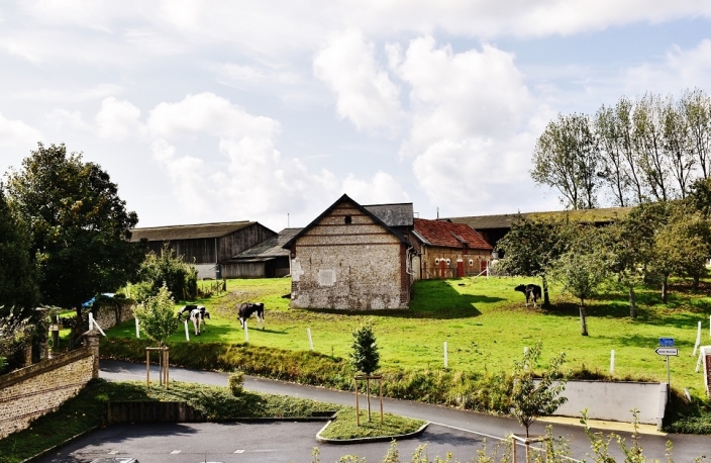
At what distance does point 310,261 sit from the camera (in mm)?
49440

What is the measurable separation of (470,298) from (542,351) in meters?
15.9

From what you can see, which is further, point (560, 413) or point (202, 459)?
point (560, 413)

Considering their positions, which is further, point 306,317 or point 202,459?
point 306,317

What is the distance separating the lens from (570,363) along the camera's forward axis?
98.6ft

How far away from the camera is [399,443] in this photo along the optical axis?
2311cm

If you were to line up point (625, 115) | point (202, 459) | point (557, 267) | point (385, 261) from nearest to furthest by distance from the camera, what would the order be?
point (202, 459)
point (557, 267)
point (385, 261)
point (625, 115)

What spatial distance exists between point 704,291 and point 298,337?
29.3 metres

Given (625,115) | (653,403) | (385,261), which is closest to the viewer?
(653,403)

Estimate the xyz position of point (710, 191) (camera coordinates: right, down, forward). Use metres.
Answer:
(28.22, -3.17, 55.18)

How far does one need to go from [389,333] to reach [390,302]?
25.5ft

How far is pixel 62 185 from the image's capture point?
133 ft

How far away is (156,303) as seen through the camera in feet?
101

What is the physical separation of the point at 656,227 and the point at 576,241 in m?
8.49

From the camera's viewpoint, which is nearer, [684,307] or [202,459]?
[202,459]

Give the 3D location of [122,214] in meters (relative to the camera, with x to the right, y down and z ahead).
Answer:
(-14.35, -1.02, 42.89)

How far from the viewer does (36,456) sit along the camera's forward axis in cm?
2266

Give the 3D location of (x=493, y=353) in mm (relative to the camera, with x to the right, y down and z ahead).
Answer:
(6570, 5802, 33085)

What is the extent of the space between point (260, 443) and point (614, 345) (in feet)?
66.6

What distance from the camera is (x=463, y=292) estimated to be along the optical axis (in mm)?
51679

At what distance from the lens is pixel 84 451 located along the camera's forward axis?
23375mm

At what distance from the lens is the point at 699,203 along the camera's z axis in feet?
180

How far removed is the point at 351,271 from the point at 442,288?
8.92m
